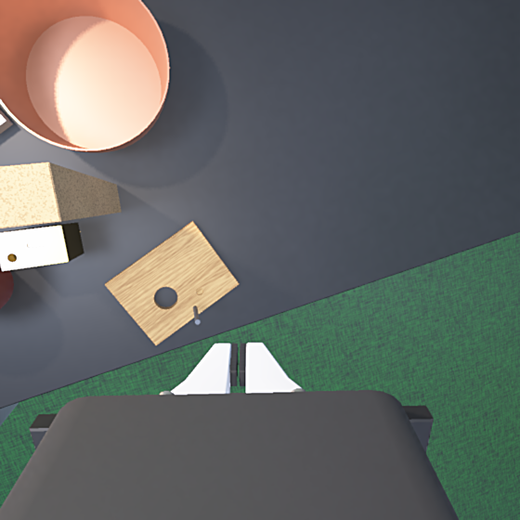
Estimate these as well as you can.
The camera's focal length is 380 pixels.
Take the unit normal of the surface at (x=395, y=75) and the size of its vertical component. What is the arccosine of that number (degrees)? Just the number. 0
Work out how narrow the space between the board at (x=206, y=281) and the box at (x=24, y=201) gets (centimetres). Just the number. 5.9
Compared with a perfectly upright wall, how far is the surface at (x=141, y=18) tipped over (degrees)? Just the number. 5
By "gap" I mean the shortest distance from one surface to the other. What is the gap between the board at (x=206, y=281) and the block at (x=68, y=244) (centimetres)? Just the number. 4.4
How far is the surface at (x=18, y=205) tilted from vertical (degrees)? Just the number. 90
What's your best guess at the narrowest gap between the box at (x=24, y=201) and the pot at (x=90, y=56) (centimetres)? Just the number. 3.0
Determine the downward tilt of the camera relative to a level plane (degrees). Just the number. 75
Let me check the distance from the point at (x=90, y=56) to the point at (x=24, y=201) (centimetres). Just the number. 30.4
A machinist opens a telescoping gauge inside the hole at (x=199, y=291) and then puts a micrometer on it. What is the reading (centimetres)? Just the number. 1.0
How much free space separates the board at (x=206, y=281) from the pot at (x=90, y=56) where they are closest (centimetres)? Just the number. 11.3
